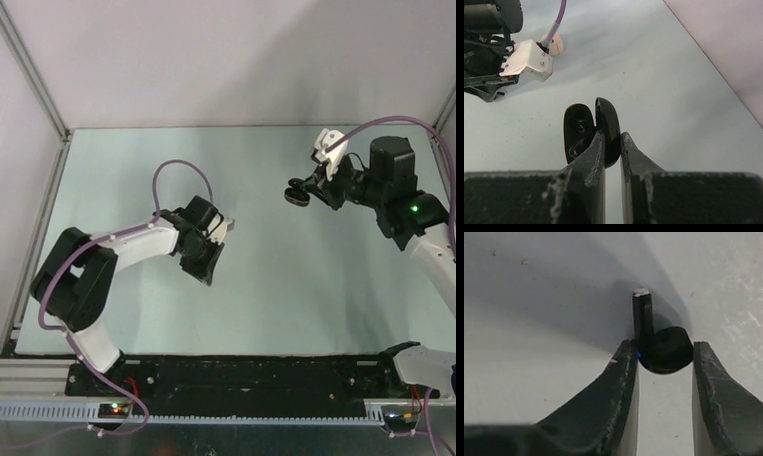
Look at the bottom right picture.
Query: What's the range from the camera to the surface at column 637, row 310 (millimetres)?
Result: 137 millimetres.
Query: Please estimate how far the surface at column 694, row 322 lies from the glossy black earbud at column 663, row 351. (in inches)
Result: 0.6 inches.
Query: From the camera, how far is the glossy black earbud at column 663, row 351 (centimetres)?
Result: 14.3 centimetres.
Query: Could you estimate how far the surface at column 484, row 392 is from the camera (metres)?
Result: 0.159 metres.
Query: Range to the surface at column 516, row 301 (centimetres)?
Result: 13.6 centimetres.
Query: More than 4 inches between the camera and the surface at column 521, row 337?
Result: Yes.
